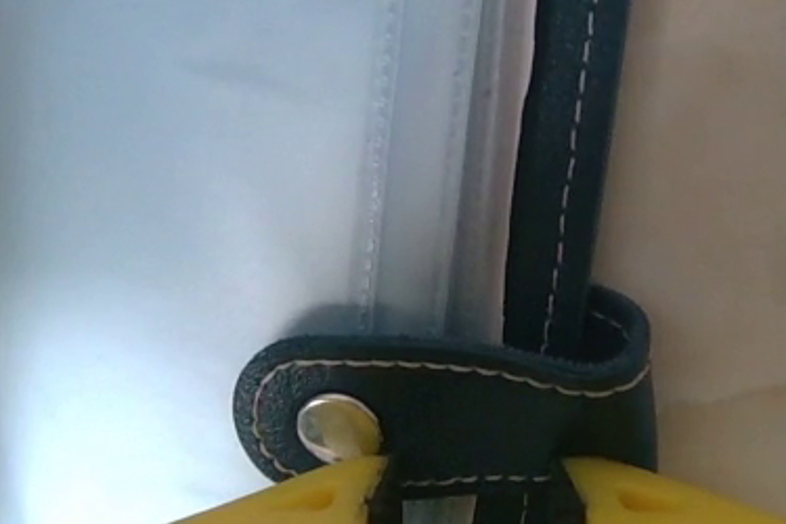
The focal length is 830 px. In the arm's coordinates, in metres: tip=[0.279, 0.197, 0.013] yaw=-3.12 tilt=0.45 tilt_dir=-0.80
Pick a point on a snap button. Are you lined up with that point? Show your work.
Snap button: at (336, 426)
Spot straight below the gripper: (479, 496)
Offset right in the picture ≈ -0.014 m
Offset up in the picture ≈ 0.010 m
Picture right, in the arm's axes = (cos(yaw), sin(yaw)) = (cos(-3.12), sin(-3.12)) = (-1.000, -0.022)
Picture up, in the arm's axes = (-sin(yaw), cos(yaw)) = (0.022, -1.000)
Move = offset right * picture right + offset up * picture up = -0.014 * (-1.000, -0.022) + 0.010 * (0.022, -1.000) = (0.014, -0.010) m
Goal = tip + move = (0.279, 0.197) + (0.014, -0.010) = (0.293, 0.187) m
Length of the move = sqrt(0.014^2 + (-0.010)^2) = 0.017 m
Lined up (within 0.02 m)? 0.017 < 0.02, so yes
